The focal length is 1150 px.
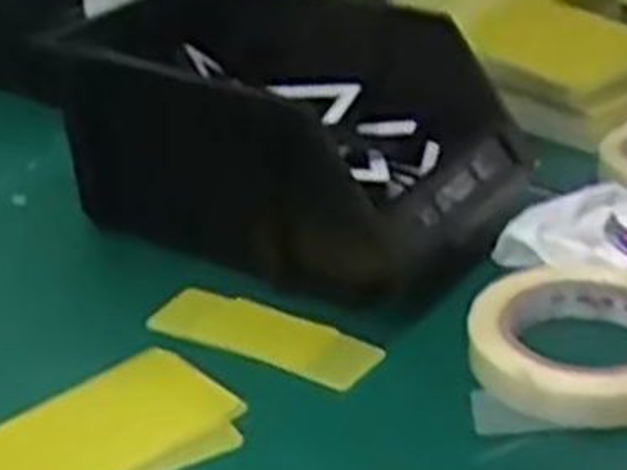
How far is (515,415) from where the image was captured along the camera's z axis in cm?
53.4

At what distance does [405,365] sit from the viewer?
1.858 feet

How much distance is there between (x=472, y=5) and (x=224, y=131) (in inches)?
19.24

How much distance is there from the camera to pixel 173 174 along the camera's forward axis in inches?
24.64

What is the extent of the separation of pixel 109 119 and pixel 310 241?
0.133 m

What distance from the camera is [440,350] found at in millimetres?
565

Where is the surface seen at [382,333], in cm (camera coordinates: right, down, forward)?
(3.5, 5.1, 59.1)

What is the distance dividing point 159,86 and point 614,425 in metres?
0.282

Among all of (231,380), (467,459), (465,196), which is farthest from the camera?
(465,196)

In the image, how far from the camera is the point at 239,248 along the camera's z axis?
2.076 feet

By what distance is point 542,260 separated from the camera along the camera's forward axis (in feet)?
2.077

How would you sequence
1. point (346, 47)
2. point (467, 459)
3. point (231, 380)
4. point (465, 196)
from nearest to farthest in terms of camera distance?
point (467, 459) < point (231, 380) < point (465, 196) < point (346, 47)

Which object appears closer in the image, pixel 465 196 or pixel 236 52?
pixel 465 196

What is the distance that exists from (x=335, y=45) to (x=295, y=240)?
5.97 inches

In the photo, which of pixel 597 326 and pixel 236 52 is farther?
pixel 236 52

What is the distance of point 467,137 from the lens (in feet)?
2.166

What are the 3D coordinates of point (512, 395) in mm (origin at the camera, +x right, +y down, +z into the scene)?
(93, 75, 534)

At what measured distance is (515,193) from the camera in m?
0.672

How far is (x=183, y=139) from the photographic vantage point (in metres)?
0.605

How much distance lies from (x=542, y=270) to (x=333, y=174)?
13.9cm

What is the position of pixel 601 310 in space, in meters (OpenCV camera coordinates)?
(0.151, 0.039, 0.597)

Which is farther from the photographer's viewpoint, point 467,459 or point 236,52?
point 236,52
